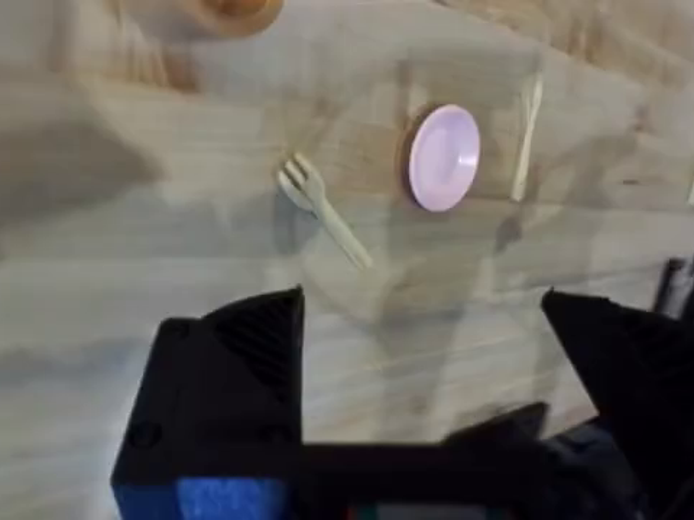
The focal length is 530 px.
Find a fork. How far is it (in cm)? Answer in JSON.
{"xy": [302, 185], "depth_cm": 33.5}
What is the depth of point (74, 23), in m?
0.24
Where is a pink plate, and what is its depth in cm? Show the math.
Location: (447, 142)
Opposite edges: (429, 210), (458, 107)
Apparent span = √((458 - 429)² + (210 - 107)²) = 107 px
Actual span ≈ 7.9 cm
Depth = focal length × actual span / apparent span = 530 × 7.9 / 107 = 39.1 cm
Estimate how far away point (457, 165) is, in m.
0.42
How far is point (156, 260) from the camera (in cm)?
29.0
